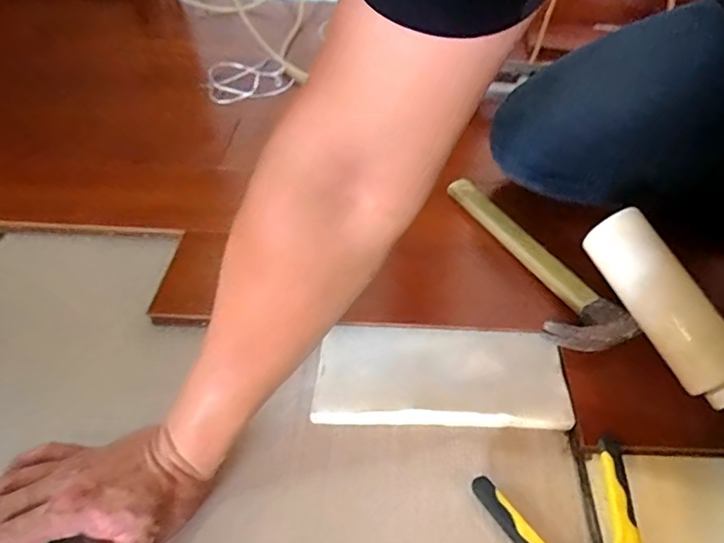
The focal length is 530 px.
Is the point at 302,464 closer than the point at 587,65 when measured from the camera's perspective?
Yes

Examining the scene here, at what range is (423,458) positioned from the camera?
443mm

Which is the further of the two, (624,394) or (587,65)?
(587,65)

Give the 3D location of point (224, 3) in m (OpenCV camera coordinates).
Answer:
(-0.288, -0.574, 1.196)

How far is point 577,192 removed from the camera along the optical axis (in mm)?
590

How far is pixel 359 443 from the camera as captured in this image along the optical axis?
0.452 meters

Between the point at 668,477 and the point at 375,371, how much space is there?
0.901 feet

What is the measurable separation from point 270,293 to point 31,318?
319mm

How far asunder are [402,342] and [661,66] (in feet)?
1.319

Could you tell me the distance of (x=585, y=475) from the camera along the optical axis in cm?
42.4

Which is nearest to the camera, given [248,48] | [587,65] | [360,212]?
[360,212]

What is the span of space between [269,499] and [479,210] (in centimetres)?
37.5

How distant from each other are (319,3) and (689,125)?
0.875 meters

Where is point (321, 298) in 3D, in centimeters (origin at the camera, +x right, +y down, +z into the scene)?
(-2.4, 1.8, 34.3)

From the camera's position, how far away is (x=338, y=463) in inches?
17.35

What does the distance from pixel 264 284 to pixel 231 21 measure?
0.937m

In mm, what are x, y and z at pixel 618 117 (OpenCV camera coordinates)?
(285, -170, 558)

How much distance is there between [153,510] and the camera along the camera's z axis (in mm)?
375

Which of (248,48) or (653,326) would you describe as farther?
(248,48)

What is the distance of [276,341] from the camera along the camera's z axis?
357mm

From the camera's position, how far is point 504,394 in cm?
45.8

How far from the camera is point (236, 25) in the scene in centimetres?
110.9

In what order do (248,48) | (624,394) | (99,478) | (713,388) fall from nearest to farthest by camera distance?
(99,478) < (713,388) < (624,394) < (248,48)
